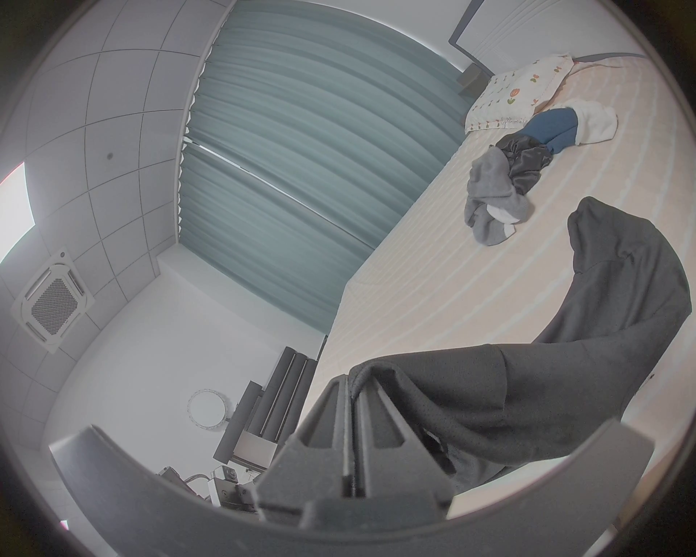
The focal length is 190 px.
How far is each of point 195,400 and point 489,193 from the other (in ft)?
9.992

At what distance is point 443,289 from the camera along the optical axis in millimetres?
479

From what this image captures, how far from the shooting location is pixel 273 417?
175.0cm

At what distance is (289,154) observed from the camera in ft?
4.654

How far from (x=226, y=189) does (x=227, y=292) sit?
4.697ft

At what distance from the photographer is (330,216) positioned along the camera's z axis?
171.3 cm

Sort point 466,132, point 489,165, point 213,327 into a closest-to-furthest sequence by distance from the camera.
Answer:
point 489,165 < point 466,132 < point 213,327

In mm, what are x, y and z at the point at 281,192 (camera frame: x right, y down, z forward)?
(-639, -827, 1648)

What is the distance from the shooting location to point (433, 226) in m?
0.743

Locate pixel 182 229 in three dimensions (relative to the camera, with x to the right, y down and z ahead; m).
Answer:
(-2.466, -0.742, 2.189)

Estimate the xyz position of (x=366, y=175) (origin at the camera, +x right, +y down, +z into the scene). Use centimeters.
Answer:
(15.8, -85.3, 142.9)

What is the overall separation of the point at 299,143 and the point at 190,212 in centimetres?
184.5

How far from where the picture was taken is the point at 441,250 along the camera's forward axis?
58.8 cm

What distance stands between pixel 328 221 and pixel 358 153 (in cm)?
66.5

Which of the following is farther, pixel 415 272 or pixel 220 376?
pixel 220 376

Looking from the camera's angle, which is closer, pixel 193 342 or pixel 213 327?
pixel 193 342

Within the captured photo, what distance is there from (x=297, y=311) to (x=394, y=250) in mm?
2005

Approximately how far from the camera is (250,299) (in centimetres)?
254.4

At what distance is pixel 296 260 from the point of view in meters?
2.101

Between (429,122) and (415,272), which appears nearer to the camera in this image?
(415,272)

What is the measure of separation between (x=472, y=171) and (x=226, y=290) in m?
2.941

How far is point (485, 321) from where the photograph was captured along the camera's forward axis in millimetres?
309

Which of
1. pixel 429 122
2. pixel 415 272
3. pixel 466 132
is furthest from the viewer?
pixel 429 122
